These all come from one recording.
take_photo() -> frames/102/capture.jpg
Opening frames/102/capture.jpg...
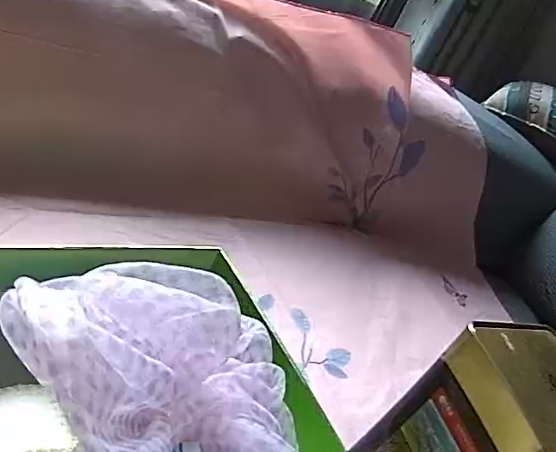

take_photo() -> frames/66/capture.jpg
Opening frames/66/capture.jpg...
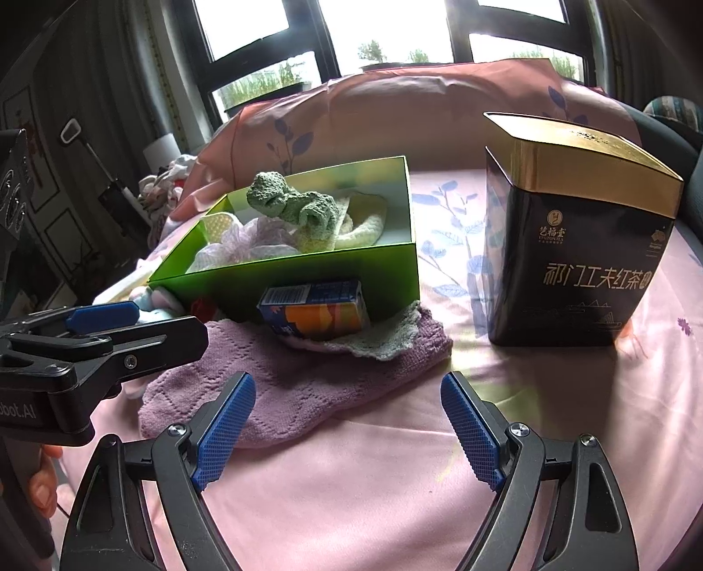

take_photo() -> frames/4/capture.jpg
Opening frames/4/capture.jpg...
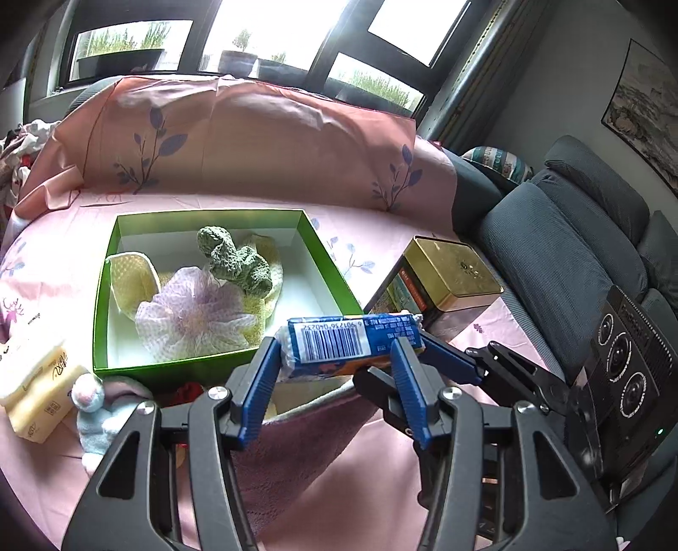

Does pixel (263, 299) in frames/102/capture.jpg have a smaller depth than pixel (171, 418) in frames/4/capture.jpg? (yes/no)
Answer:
no
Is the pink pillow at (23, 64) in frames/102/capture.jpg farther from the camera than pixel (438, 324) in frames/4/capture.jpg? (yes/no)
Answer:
yes
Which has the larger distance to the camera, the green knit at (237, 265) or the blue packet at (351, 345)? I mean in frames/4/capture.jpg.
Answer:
the green knit
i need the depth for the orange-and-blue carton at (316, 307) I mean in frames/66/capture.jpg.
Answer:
0.177 m
